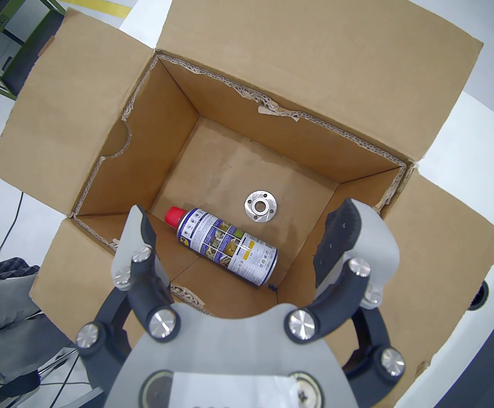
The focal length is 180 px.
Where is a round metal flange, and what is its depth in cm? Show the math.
Pixel: (261, 207)
Edge pixels: (249, 195), (272, 218)
Apparent size = √((272 - 249)² + (218 - 195)²) = 33 px
Real size ≈ 5.8 cm
Distance from the camera = focal length × real size / apparent size = 180 × 5.8 / 33 = 31.6 cm
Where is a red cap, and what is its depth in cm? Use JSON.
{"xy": [175, 217], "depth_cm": 30.3}
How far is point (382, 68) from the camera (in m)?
0.152
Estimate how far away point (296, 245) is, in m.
0.320
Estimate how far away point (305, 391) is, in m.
0.044
